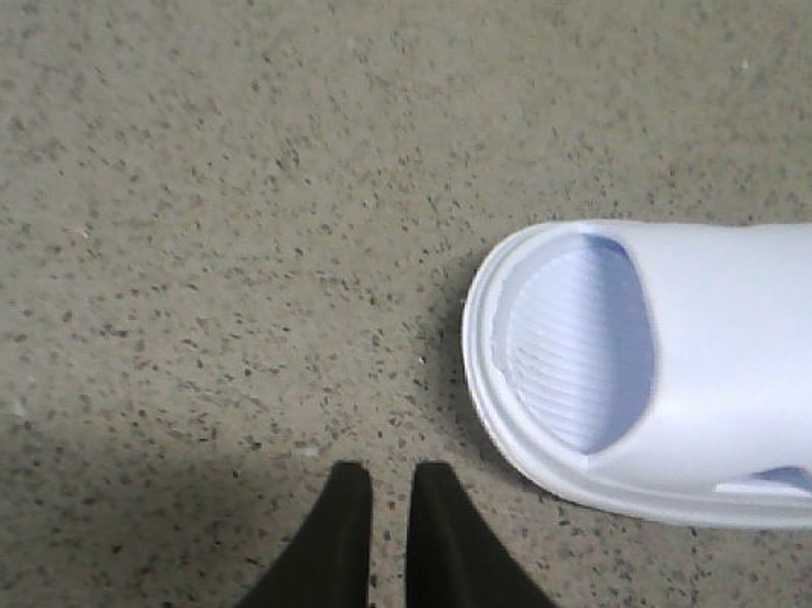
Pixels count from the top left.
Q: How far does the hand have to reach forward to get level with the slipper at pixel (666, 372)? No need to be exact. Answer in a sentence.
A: The remaining forward travel before the fingers are even with the slipper at pixel (666, 372) is 3 inches.
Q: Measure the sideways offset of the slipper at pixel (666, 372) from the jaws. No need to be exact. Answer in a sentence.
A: I need to move sideways to line up with the slipper at pixel (666, 372), and the move is 3 inches right.
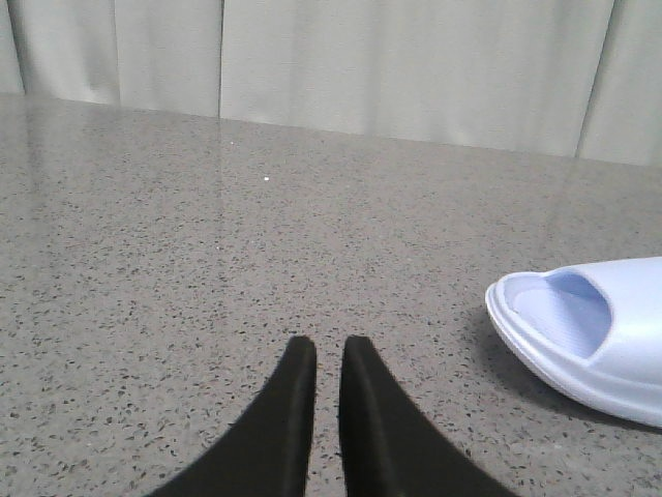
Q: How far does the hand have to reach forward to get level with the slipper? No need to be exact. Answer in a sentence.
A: The remaining forward travel before the fingers are even with the slipper is 4 inches.
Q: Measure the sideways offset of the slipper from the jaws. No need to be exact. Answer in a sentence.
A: I need to move sideways to line up with the slipper, and the move is 5 inches right.
